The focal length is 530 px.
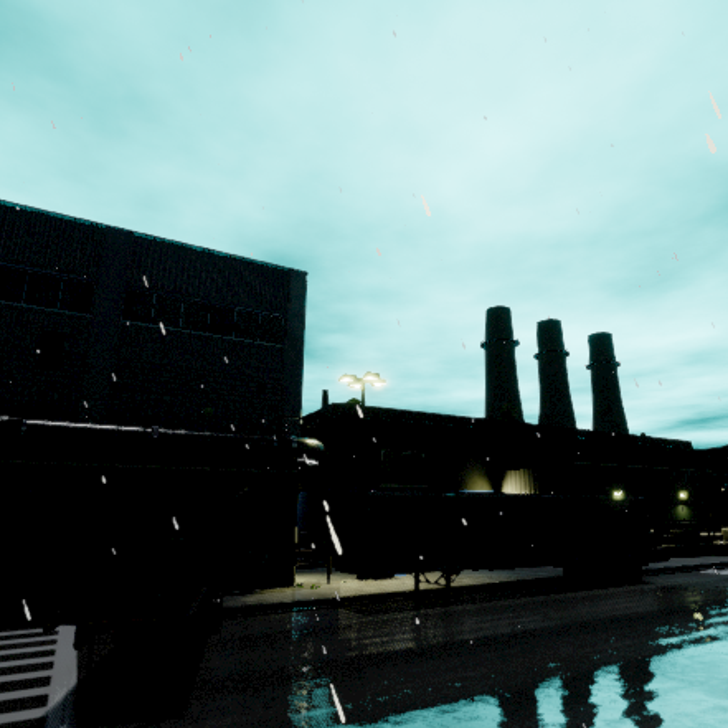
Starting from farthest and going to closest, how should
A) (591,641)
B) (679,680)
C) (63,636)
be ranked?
(63,636) → (591,641) → (679,680)

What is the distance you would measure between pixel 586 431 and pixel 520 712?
43.2 metres

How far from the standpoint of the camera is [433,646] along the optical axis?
1291 cm

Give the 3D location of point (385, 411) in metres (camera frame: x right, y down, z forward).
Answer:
(1.76, 3.59, 38.35)

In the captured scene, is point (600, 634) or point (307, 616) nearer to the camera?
point (600, 634)

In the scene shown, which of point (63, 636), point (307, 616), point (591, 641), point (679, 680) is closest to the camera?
point (679, 680)

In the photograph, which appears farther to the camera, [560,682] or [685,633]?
[685,633]

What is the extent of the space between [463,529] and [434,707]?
37.6 ft

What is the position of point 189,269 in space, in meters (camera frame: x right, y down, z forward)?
(-7.78, -4.19, 24.84)

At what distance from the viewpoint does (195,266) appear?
2502cm

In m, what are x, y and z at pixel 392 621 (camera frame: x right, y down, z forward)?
(0.95, 8.05, 16.19)

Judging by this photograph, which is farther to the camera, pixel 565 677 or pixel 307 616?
pixel 307 616

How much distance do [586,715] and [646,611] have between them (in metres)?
10.8

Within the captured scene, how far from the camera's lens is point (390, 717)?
8352 mm

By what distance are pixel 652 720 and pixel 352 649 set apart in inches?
280

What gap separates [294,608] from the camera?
61.2 feet

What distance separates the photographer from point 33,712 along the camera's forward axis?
925 cm

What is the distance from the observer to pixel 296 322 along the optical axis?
26.3 meters

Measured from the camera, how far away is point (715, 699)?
8.55 metres

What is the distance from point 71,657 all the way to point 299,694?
21.6 ft

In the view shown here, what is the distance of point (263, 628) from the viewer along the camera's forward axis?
15726 mm

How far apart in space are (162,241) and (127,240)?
1434mm

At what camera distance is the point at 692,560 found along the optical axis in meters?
32.3
